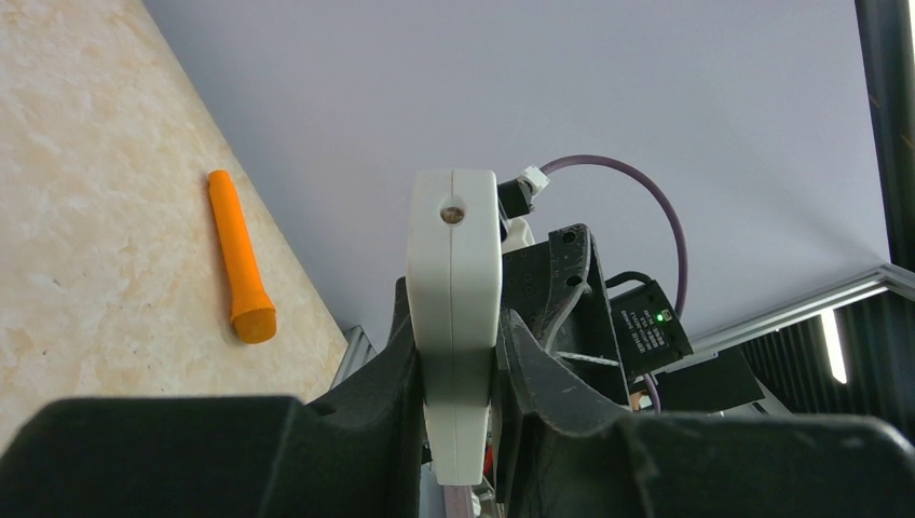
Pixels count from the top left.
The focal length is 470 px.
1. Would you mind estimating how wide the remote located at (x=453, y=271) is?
About 0.019 meters, judging by the image.
